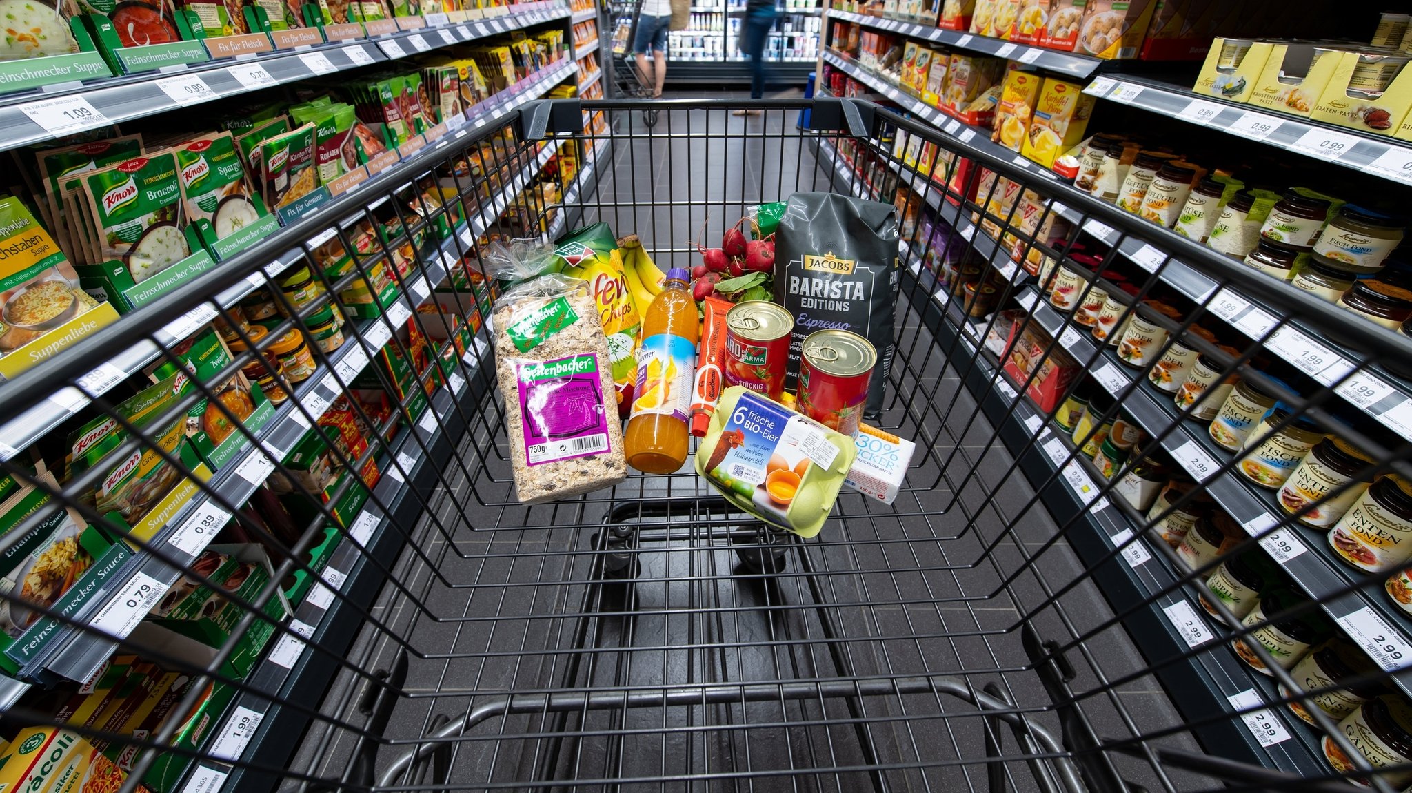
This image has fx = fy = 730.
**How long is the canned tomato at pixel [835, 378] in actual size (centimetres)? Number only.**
10.2

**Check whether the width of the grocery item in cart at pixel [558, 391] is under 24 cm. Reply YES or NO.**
YES

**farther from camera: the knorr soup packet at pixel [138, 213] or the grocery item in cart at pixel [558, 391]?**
knorr soup packet

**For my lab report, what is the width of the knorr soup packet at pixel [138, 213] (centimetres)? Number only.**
11.6

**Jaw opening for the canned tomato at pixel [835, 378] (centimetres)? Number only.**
7.0

